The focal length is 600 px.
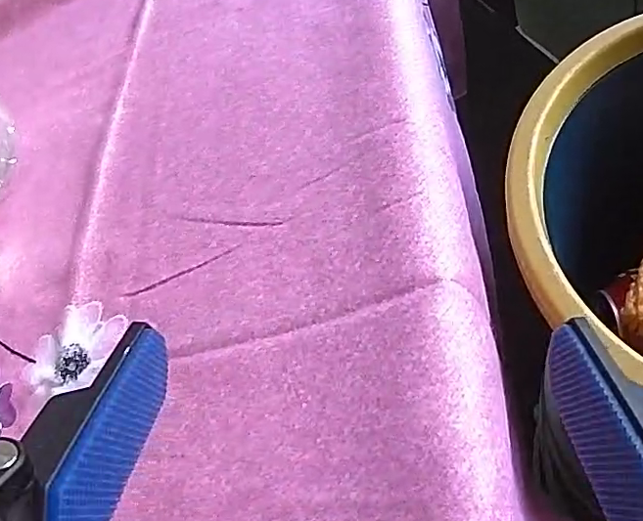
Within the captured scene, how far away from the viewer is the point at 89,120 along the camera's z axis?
0.303 meters

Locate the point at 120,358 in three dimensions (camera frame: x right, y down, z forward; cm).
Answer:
(-3.6, 1.8, 10.4)

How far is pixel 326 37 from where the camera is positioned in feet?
0.873

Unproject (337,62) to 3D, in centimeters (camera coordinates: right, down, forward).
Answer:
(0.6, -8.6, 25.2)

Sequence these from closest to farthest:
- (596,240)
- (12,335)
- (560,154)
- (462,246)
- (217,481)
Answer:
(217,481)
(462,246)
(12,335)
(560,154)
(596,240)

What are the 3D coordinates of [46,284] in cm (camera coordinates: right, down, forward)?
(-11.6, 1.3, 23.8)

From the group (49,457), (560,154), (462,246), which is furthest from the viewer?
(560,154)

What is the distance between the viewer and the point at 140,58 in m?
0.324

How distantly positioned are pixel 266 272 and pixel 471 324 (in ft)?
0.227

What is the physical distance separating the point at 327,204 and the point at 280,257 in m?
0.024

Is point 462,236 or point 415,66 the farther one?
point 415,66

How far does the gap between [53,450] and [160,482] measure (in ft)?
0.309

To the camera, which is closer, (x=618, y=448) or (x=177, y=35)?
(x=618, y=448)

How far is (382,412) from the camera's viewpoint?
156mm

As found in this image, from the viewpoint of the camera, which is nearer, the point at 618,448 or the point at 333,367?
the point at 618,448

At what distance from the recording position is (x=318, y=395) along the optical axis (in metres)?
0.166

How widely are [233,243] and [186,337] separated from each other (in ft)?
0.125

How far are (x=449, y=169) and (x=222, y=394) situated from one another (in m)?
0.108

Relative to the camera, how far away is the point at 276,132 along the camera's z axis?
238 millimetres

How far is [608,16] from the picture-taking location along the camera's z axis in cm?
79.9

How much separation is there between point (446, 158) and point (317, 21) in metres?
0.114

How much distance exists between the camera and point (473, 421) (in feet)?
0.483

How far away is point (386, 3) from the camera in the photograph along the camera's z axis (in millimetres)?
265
